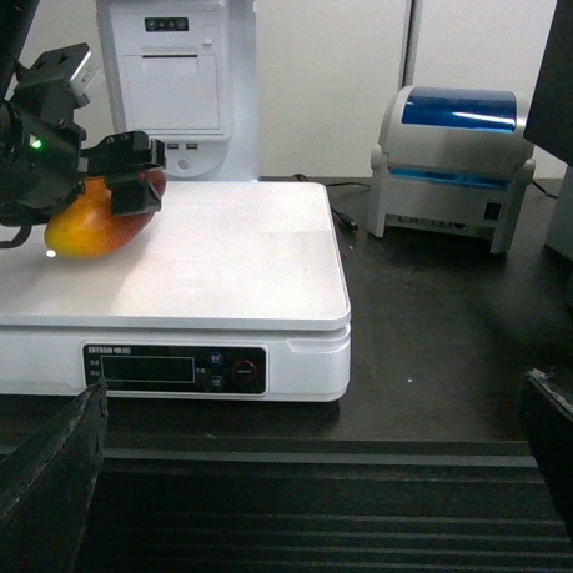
Q: How much further along its pointing direction must the tool tip go to reach the level of the dark red mango near (90, 231), in cm? Reply in plain English.
A: The dark red mango near (90, 231) is 27.0 cm ahead.
Q: what sideways move puts the gripper in line with the dark red mango near (90, 231), in cm? Reply in plain English.
A: Probably 14.0 cm left.
Q: Would the checkout near (440, 336) remain out ahead of the end effector after it moves 10 cm forward?
A: yes
